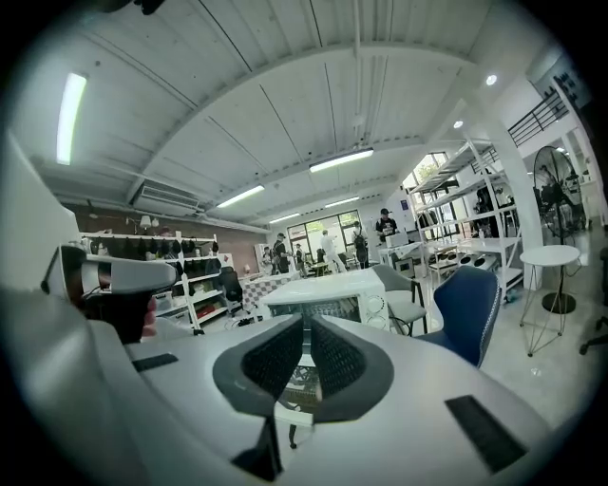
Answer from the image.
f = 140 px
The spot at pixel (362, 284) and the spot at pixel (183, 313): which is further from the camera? the spot at pixel (183, 313)
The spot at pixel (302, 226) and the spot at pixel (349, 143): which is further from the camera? the spot at pixel (302, 226)
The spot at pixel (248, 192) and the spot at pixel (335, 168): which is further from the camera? the spot at pixel (335, 168)
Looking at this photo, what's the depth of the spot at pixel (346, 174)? 3.61 m
